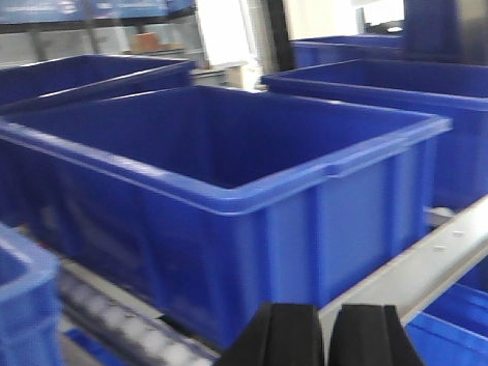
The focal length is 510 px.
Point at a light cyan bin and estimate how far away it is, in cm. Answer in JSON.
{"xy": [220, 201], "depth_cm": 39.3}
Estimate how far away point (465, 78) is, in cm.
100.7
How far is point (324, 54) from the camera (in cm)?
127.4
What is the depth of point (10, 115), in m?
0.692
